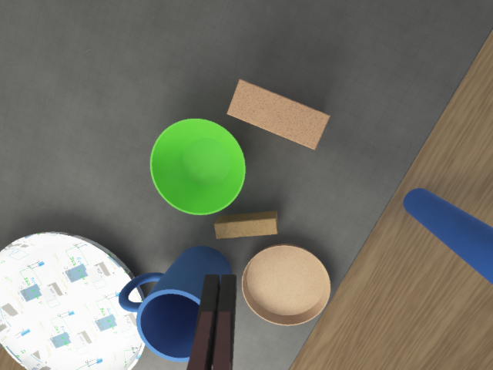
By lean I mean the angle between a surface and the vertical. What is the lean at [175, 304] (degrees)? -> Roughly 1 degree
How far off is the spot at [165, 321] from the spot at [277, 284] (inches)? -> Roughly 5.2 in
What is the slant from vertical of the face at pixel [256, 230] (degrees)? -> Roughly 90 degrees
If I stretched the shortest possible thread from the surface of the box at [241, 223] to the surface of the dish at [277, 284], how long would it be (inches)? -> Roughly 0.7 in
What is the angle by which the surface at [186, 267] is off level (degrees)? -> Roughly 89 degrees
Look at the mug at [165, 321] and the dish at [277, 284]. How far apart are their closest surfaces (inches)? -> Roughly 0.5 in
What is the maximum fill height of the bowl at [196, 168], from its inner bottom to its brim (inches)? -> Roughly 1.5 in
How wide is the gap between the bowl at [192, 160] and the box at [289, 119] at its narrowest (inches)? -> Roughly 0.5 in
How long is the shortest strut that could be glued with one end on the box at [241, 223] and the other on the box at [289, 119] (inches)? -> Roughly 3.3 in
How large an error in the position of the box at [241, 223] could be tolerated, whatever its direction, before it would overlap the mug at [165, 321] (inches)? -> Roughly 0.9 in
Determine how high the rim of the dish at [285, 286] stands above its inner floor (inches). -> Roughly 0.5 in
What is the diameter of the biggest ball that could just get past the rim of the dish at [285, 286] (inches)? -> Roughly 3.9 in
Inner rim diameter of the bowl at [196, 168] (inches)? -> Roughly 3.6 in
